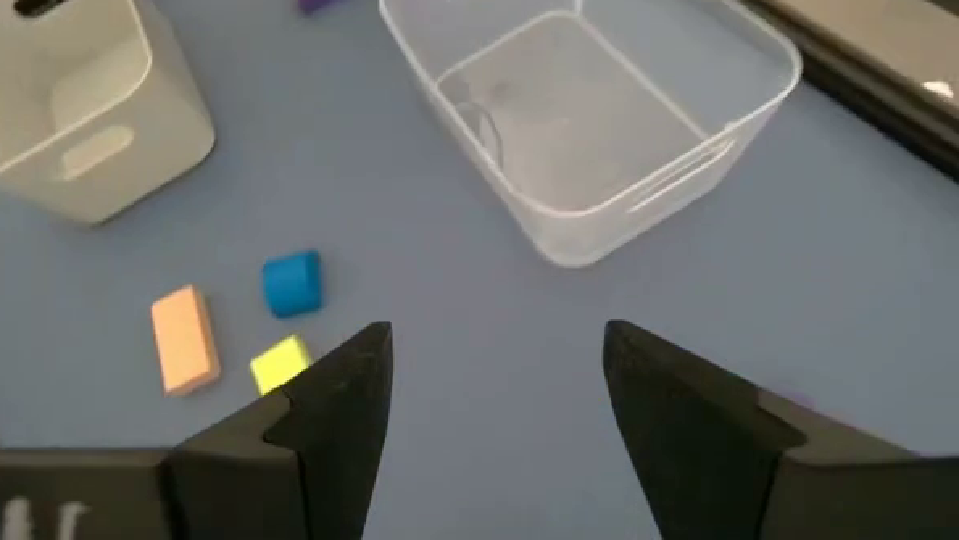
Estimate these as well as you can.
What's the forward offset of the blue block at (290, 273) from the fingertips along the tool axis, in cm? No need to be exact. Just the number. 19
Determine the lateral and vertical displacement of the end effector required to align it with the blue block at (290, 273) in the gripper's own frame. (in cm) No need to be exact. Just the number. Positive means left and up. [10, -6]
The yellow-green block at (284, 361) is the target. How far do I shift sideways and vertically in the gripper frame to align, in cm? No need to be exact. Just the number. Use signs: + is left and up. [10, -11]
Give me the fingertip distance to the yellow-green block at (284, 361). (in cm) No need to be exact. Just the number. 22
